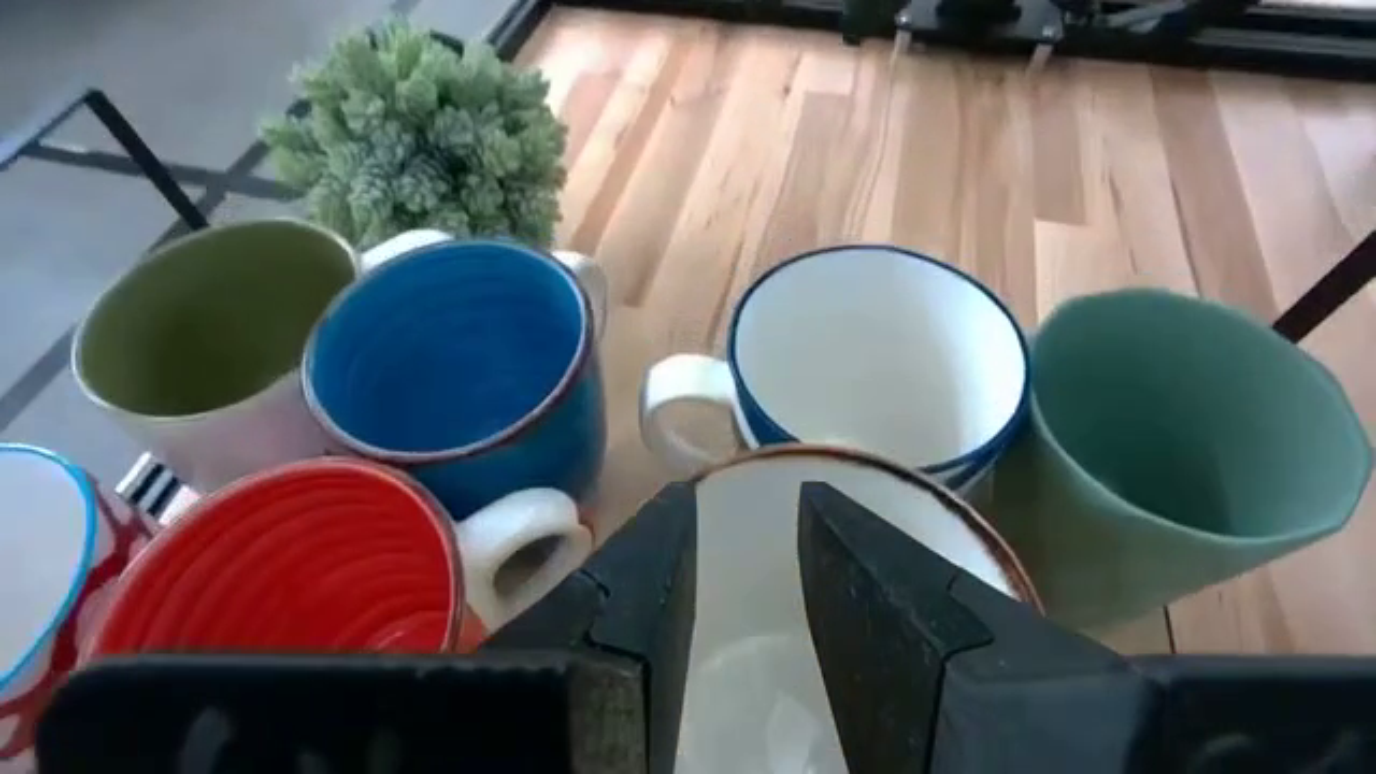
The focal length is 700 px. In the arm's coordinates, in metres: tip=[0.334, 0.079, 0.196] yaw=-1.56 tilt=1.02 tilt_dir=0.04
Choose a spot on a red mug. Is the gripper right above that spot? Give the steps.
Red mug: pixel (282, 570)
Spot straight below the gripper: (748, 768)
Error right in the image ≈ -0.131 m
Error up in the image ≈ 0.027 m
Image right, in the arm's axes = (cos(yaw), sin(yaw)) = (cos(-1.56), sin(-1.56)) = (0.011, -1.000)
Image up, in the arm's axes = (-sin(yaw), cos(yaw)) = (1.000, 0.011)
Move = error right · image right + error up · image up = -0.131 · (0.011, -1.000) + 0.027 · (1.000, 0.011) = (0.026, 0.131) m
Goal = tip + move = (0.334, 0.079) + (0.026, 0.131) = (0.360, 0.210) m
Length of the move = √(0.026² + 0.131²) = 0.134 m
Lined up (within 0.02 m)? 0.134 ≥ 0.02, so no
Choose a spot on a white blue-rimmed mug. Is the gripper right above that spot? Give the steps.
White blue-rimmed mug: pixel (880, 353)
Spot straight below the gripper: (748, 768)
Error right in the image ≈ 0.042 m
Error up in the image ≈ 0.085 m
Image right, in the arm's axes = (cos(yaw), sin(yaw)) = (cos(-1.56), sin(-1.56)) = (0.011, -1.000)
Image up, in the arm's axes = (-sin(yaw), cos(yaw)) = (1.000, 0.011)
Move = error right · image right + error up · image up = 0.042 · (0.011, -1.000) + 0.085 · (1.000, 0.011) = (0.085, -0.041) m
Goal = tip + move = (0.334, 0.079) + (0.085, -0.041) = (0.419, 0.038) m
Length of the move = √(0.085² + (-0.041)²) = 0.094 m
Lined up (within 0.02 m)? 0.094 ≥ 0.02, so no
